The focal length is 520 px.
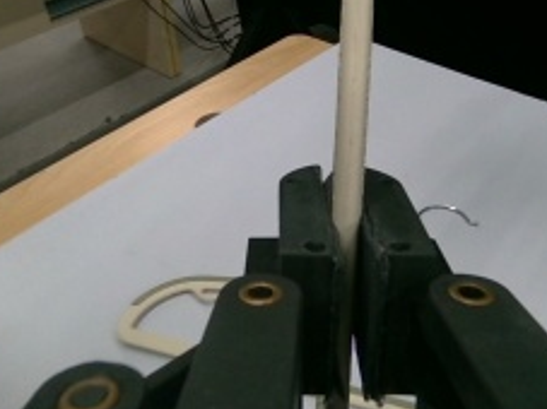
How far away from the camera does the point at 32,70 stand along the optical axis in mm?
1940

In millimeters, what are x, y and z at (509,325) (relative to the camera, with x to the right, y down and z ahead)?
(29, 15, 65)

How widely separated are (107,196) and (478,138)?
0.381 meters

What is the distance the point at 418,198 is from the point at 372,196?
0.402 m

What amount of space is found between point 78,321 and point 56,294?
3.5 cm

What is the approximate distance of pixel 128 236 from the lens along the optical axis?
463 millimetres

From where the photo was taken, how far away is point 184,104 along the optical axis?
25.67 inches

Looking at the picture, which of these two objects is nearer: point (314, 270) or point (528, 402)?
point (528, 402)

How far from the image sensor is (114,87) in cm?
181.9

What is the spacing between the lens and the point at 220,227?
18.34 inches

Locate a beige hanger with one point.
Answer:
(350,73)

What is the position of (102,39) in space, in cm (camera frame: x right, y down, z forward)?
(-67.7, -65.6, 205.2)

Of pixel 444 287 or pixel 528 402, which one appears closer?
pixel 528 402

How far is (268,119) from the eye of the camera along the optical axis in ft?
1.916

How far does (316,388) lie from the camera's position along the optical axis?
0.083 meters

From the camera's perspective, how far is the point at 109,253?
1.476ft

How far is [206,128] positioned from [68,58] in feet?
5.427

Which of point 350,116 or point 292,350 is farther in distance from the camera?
point 350,116
